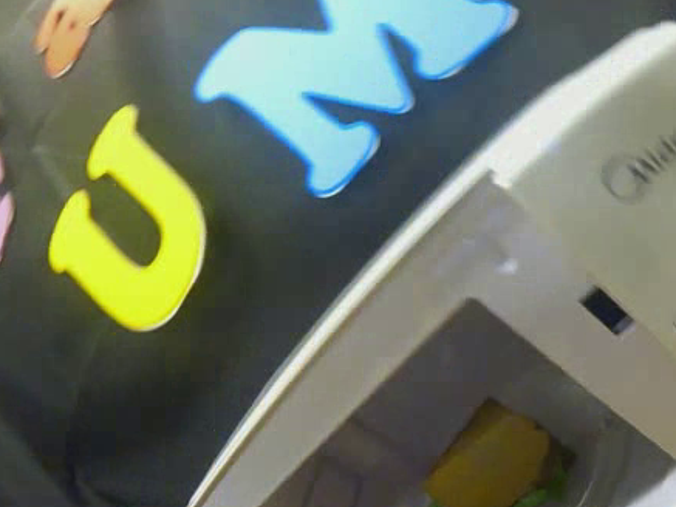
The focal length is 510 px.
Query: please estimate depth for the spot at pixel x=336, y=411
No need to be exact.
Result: The picture puts the spot at pixel x=336, y=411 at a depth of 182mm.
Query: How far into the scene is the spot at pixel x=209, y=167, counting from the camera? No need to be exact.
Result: The estimated depth of the spot at pixel x=209, y=167 from the camera is 670mm.
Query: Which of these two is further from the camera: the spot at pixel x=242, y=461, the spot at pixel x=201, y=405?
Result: As for the spot at pixel x=242, y=461 and the spot at pixel x=201, y=405, the farther away is the spot at pixel x=201, y=405.
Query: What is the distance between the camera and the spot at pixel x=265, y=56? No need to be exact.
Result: The spot at pixel x=265, y=56 is at a depth of 615mm.
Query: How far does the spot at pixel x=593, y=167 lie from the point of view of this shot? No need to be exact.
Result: Seen from the camera, the spot at pixel x=593, y=167 lies at a depth of 126mm.
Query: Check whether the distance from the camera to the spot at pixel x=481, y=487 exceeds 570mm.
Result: No
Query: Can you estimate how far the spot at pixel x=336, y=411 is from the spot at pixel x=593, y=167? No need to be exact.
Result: Going straight from the spot at pixel x=593, y=167 to the spot at pixel x=336, y=411 covers 132mm.
